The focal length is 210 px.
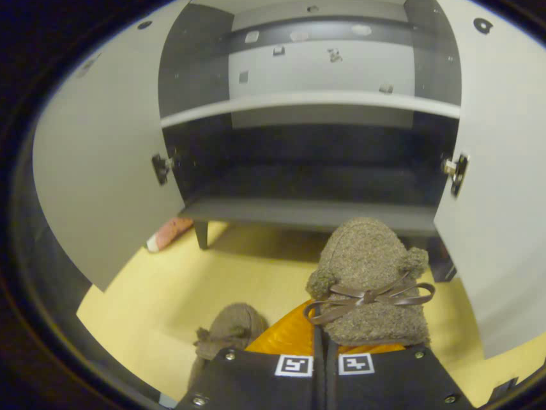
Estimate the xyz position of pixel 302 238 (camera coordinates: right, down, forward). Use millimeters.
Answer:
(63, 82, 436)

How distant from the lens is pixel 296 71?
42.3 centimetres

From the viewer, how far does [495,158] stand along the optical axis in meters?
0.100

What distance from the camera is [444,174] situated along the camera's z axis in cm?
22.7

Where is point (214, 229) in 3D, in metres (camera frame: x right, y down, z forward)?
(-0.155, 0.070, 0.518)

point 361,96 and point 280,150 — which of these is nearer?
point 361,96

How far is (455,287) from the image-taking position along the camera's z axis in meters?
0.226

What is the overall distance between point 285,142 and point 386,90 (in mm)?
320

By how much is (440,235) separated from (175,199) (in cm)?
44.9

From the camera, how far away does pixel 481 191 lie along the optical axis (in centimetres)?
12.5

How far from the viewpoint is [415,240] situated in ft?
0.938

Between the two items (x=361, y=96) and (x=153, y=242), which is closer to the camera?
(x=361, y=96)

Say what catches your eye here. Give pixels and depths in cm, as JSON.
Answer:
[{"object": "floor", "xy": [169, 301], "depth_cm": 32.6}, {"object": "bottom shelf", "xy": [310, 212], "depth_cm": 32.2}, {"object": "shoe", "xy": [370, 282], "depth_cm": 11.0}]

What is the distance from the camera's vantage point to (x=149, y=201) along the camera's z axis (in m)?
0.306

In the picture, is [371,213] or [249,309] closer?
[249,309]

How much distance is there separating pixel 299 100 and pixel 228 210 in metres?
0.234

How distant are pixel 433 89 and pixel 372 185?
26.8 cm

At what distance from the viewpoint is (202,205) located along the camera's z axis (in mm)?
396
